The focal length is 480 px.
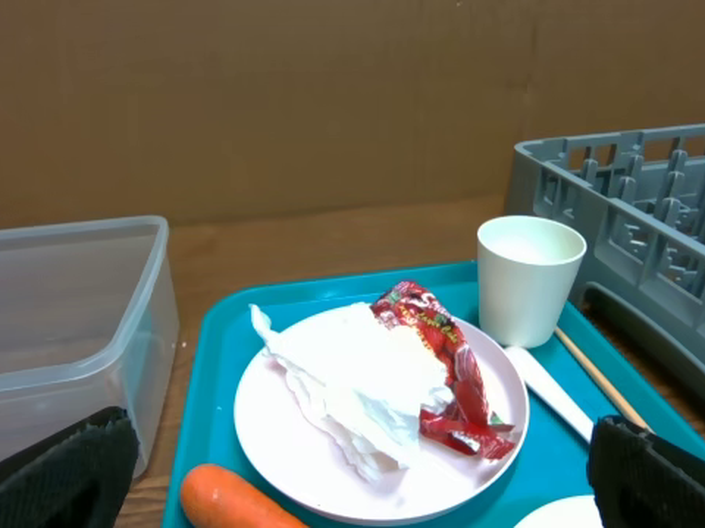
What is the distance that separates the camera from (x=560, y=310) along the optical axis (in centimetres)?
34.5

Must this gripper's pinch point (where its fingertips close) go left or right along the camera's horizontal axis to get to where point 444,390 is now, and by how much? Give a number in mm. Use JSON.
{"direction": "right", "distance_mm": 54}

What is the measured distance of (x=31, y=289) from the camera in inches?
14.92

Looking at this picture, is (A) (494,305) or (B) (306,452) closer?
(B) (306,452)

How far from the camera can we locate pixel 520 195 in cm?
48.9

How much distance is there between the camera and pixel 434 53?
0.547 m

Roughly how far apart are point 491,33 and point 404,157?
0.566 feet

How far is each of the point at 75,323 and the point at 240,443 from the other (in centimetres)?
21.6

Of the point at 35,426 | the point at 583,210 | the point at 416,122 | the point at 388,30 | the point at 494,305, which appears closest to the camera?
the point at 35,426

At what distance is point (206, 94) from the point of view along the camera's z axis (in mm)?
527

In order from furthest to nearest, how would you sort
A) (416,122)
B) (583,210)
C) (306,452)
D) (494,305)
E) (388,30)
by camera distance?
(416,122)
(388,30)
(583,210)
(494,305)
(306,452)

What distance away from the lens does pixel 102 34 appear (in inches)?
19.07

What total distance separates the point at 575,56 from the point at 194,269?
1.692 ft

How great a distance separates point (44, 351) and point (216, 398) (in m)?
0.169

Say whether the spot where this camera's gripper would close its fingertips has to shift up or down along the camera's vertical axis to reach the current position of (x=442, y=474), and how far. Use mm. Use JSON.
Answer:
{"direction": "down", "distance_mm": 87}

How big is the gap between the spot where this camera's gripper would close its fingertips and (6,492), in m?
0.057

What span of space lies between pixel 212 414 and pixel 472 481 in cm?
17.3

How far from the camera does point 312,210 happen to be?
612 mm

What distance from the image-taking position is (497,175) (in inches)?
24.92

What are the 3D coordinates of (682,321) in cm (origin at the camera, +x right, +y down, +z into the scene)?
(22.0, 3.9, 31.0)

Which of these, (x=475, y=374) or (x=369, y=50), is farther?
(x=369, y=50)

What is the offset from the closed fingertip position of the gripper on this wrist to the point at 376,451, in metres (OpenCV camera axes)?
(0.011, 0.064, 0.153)

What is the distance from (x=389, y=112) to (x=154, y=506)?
0.465 metres

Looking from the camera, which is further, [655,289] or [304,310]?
[304,310]

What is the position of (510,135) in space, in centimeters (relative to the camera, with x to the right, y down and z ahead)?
(20.4, -16.6, 61.0)

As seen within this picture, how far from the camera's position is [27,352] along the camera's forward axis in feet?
1.292

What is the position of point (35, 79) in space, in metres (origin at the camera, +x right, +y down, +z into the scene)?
(-0.324, -0.189, 0.493)
